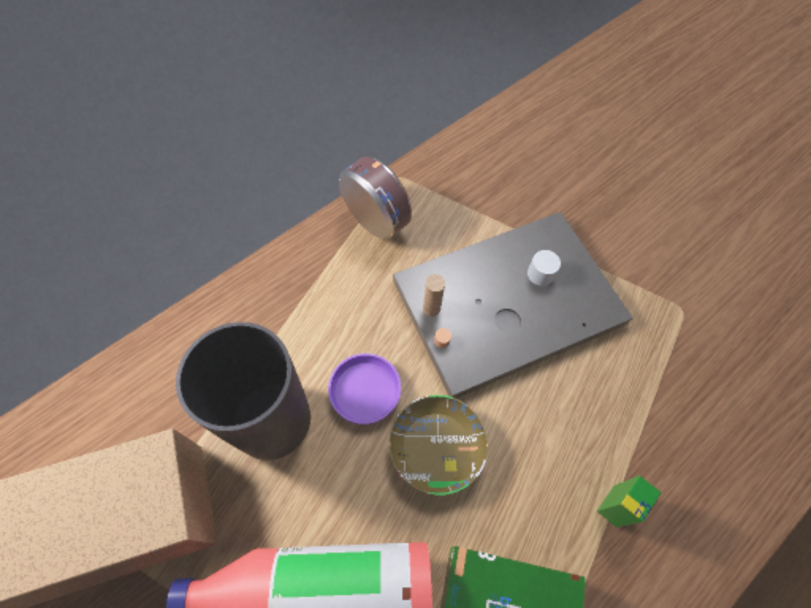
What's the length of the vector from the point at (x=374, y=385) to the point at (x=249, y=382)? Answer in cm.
12
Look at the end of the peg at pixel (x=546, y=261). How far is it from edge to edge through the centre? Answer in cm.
3
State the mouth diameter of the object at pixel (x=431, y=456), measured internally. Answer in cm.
9
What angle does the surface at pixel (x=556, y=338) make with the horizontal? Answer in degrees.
0
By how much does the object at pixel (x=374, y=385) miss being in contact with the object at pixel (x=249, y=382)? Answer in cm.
2
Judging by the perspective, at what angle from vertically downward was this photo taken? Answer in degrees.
26
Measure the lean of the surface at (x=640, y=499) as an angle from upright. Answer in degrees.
90
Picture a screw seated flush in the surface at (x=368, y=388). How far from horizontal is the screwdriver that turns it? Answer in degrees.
90
